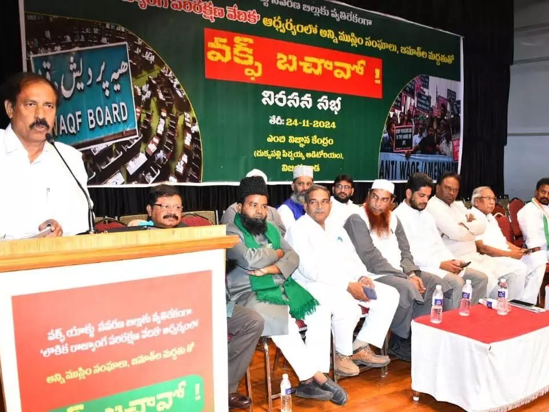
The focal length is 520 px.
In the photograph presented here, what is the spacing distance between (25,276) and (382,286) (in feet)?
8.32

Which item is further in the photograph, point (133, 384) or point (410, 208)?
point (410, 208)

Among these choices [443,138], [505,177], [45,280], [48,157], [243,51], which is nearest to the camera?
[45,280]

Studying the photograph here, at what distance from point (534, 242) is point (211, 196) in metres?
3.25

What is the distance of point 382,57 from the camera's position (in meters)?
6.50

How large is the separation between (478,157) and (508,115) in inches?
74.2

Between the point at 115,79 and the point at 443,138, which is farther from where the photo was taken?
the point at 443,138

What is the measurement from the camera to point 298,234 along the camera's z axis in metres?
3.38

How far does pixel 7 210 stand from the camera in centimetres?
183

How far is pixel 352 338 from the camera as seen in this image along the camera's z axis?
10.8 ft

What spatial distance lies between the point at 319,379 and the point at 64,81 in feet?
9.79

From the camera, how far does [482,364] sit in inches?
101

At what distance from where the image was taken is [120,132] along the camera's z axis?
4.40 m

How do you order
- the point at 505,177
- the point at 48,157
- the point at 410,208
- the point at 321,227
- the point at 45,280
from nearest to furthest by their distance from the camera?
the point at 45,280 < the point at 48,157 < the point at 321,227 < the point at 410,208 < the point at 505,177

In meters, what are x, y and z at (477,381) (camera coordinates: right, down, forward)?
(1.00, 0.86, 2.60)

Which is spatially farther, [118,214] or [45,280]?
[118,214]

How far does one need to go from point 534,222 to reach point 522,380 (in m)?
2.94

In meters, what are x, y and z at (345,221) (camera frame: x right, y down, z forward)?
(0.51, 0.11, 3.78)

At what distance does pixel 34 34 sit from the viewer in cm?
392

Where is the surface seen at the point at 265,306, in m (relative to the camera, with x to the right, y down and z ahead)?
(-0.05, 0.54, 2.78)

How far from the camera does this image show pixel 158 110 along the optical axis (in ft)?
15.2

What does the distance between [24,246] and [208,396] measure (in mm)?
742

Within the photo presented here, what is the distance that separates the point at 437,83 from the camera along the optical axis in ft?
23.6
